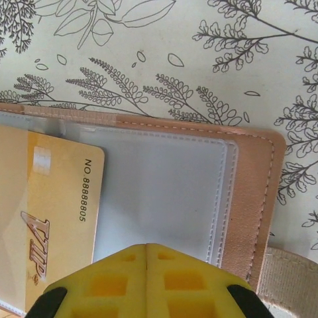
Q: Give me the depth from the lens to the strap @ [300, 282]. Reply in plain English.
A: Looks like 9.2 cm.
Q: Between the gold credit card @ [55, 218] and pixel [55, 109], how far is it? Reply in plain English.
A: About 4.6 cm apart.
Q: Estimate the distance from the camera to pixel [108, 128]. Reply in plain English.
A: It's 10.0 cm away.
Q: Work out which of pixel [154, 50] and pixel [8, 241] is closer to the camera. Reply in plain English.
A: Pixel [154, 50] is closer to the camera.
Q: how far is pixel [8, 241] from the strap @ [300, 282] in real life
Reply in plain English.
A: That's roughly 12.3 cm.
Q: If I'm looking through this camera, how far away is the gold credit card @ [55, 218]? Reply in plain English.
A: The camera is 10.7 cm from the gold credit card @ [55, 218].
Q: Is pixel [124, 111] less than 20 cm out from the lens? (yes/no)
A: Yes.
